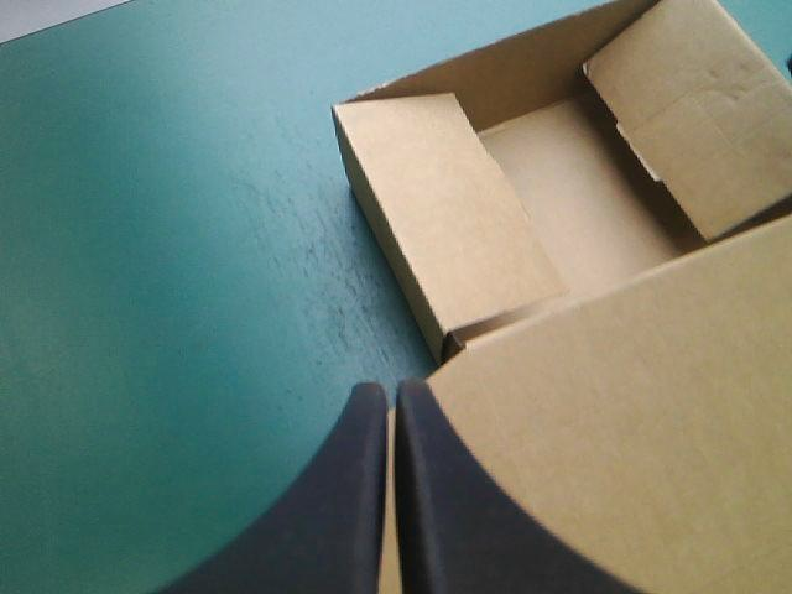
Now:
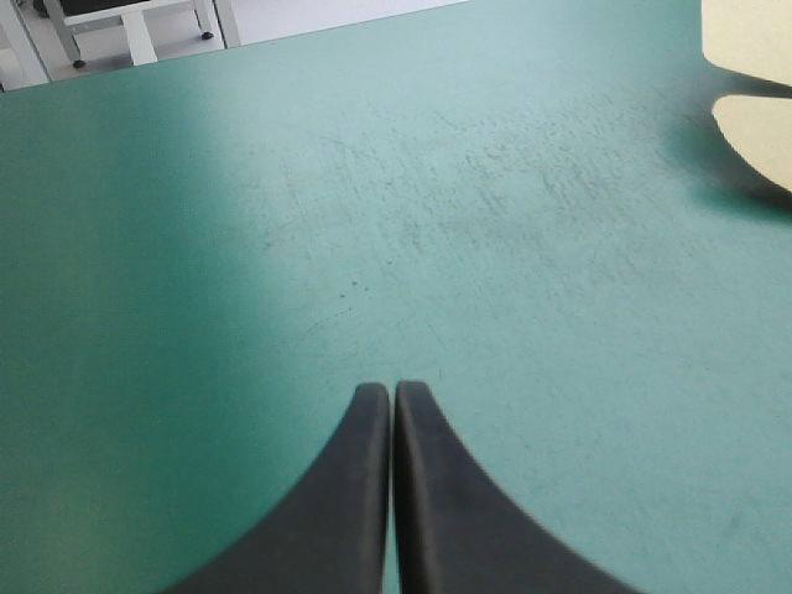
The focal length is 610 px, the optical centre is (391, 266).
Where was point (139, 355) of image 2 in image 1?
[104, 499]
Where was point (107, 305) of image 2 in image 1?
[58, 439]
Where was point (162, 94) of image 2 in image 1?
[37, 105]
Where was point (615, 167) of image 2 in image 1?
hidden
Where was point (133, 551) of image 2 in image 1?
out of view
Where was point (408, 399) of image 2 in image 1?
on the gripper
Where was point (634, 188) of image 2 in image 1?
hidden
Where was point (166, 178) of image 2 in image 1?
[74, 253]
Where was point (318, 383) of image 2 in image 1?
hidden
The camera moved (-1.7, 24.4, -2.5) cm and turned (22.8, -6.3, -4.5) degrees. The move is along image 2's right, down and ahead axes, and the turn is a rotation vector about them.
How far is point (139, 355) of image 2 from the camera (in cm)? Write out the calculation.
Same point in image 1: (104, 499)
Lens distortion: small
Corrected for the turn = (104, 499) rotated by (-22.8, 6.3, 4.5) degrees = (87, 794)
Disparity in y = 794 - 355 = 439 px
Pixels from centre = 794 - 266 = 528 px
Depth = (focal length * move down - pixels from centre * move ahead) / disparity = (610 * 24.4 - 528 * (-2.5)) / 439 = (14884 - (-1320)) / 439 = 16204 / 439 = 36.9 cm
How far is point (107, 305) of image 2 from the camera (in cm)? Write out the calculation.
Same point in image 1: (58, 439)
Lens distortion: small
Corrected for the turn = (58, 439) rotated by (-22.8, 6.3, 4.5) degrees = (58, 699)
Disparity in y = 699 - 305 = 394 px
Pixels from centre = 699 - 266 = 433 px
Depth = (focal length * move down - pixels from centre * move ahead) / disparity = (610 * 24.4 - 433 * (-2.5)) / 394 = (14884 - (-1082.5)) / 394 = 15966.5 / 394 = 40.5 cm
